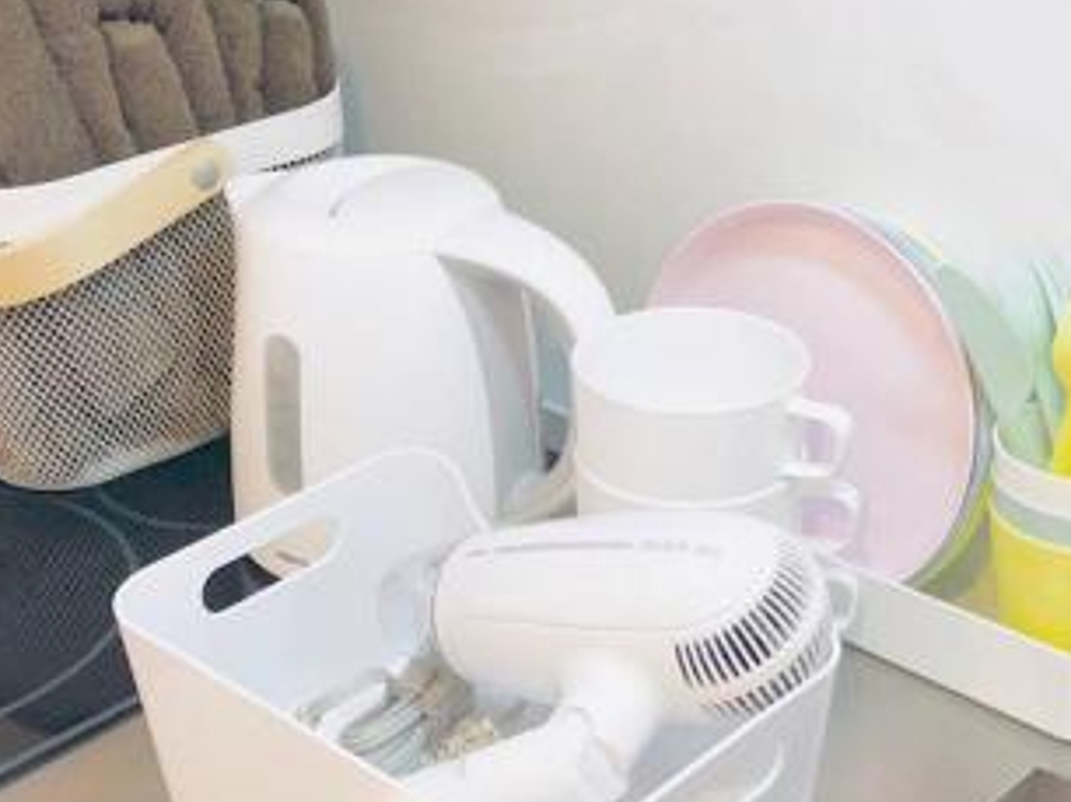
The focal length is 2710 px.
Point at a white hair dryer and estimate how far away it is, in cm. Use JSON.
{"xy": [617, 649], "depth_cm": 117.6}
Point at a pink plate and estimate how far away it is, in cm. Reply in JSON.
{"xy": [855, 358], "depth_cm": 141.4}
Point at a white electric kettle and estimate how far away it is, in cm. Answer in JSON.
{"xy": [397, 330], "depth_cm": 138.5}
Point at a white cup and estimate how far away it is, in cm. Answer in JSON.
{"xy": [775, 506], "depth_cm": 132.2}
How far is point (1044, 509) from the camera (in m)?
1.307
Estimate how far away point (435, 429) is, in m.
1.408
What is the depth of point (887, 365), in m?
1.402
